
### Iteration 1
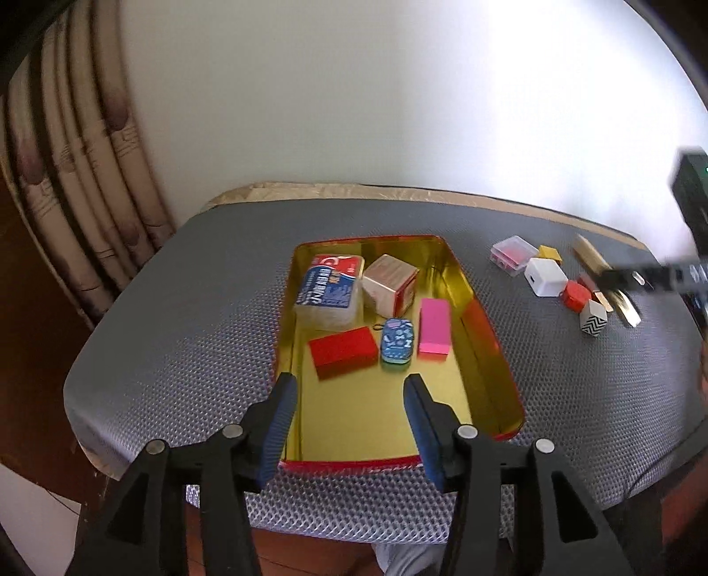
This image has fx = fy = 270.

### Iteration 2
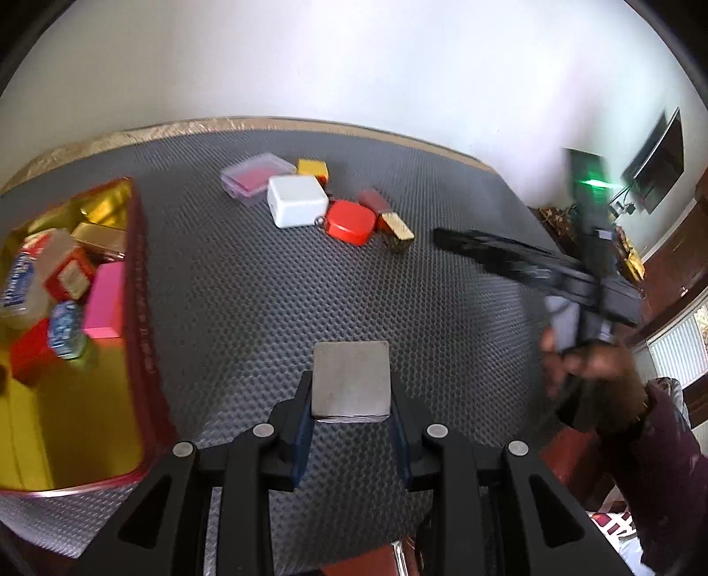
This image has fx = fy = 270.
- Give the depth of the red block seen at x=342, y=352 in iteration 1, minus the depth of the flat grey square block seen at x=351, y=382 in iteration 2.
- 13 centimetres.
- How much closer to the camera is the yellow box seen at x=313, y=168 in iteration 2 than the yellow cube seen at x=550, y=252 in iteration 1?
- 5 centimetres.
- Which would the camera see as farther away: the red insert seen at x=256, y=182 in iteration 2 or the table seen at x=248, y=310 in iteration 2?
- The red insert.
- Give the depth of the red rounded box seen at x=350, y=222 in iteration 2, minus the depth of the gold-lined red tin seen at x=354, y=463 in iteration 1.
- 11 centimetres.
